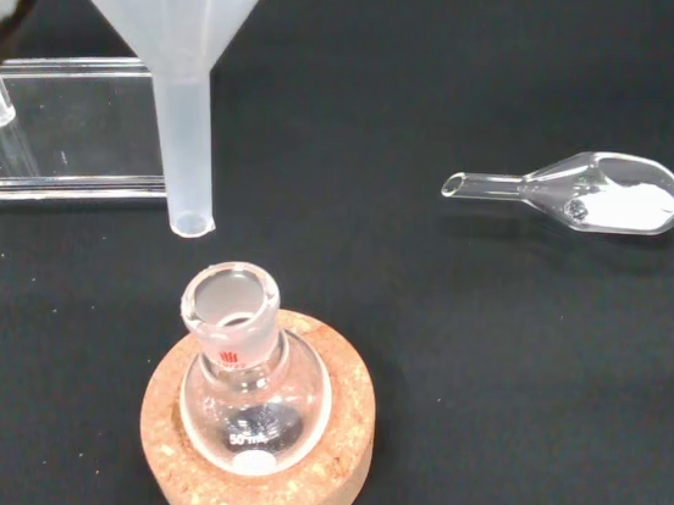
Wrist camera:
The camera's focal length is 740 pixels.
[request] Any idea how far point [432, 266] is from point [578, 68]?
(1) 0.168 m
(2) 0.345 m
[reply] (1)
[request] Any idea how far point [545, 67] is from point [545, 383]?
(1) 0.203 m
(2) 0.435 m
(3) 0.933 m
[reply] (1)
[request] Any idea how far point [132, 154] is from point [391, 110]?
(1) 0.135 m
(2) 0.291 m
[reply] (1)
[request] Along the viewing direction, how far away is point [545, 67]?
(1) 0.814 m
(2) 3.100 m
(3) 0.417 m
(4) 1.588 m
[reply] (3)
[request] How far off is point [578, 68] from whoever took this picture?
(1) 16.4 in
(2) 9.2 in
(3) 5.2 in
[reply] (1)
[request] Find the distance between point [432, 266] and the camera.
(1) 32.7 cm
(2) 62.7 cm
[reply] (1)
